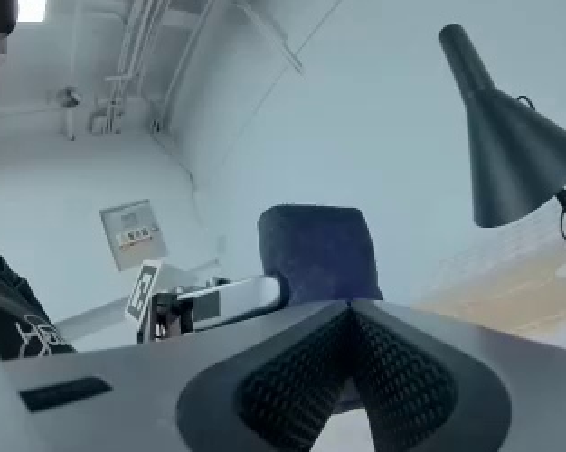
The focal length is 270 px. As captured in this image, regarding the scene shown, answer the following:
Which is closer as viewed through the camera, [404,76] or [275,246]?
[275,246]

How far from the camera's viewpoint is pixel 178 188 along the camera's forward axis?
9.104 feet

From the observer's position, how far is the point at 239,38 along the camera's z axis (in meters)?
1.75

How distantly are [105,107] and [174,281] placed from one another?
2784mm

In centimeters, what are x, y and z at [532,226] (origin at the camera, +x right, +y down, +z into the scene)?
(82.8, 4.6, 69.2)

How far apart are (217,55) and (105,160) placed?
1460 millimetres

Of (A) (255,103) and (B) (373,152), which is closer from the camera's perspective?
(B) (373,152)

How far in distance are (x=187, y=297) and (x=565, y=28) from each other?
51.13 inches

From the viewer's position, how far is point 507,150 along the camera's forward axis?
0.20 metres

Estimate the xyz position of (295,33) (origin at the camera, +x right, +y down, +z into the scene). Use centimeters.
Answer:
(2.8, -115.4, 140.5)

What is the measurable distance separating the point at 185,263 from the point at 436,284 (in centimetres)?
221.1

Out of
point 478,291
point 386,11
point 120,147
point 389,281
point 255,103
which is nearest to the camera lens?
point 478,291

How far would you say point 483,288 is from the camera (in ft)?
2.08

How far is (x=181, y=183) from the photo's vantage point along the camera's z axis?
281.7 cm

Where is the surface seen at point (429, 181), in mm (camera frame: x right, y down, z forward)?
(650, -182, 1092)

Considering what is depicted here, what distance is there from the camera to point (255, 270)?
7.943 ft

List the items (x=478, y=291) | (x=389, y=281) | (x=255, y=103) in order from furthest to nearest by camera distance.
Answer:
(x=255, y=103) → (x=389, y=281) → (x=478, y=291)

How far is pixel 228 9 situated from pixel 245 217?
1.67 m

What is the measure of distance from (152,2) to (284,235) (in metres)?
2.31

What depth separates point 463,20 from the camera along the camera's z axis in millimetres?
733

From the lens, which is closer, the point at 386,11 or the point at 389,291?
the point at 386,11

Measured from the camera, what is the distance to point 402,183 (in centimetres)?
119.8

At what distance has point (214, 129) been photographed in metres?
2.29
